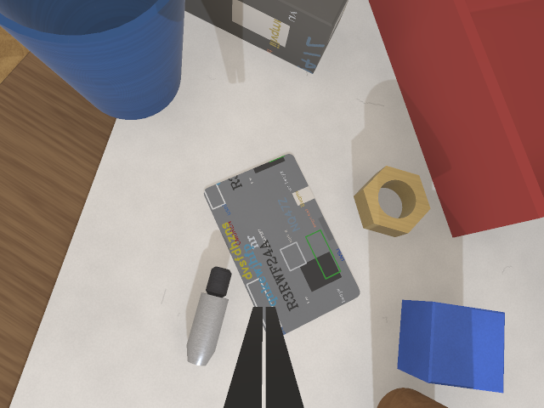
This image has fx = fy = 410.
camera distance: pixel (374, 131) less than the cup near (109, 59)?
No
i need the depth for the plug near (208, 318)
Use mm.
193 millimetres
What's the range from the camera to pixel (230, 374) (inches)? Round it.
8 inches
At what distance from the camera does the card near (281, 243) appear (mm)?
217 millimetres
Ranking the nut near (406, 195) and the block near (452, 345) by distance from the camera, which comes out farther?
The nut
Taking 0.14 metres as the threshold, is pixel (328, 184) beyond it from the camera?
Yes
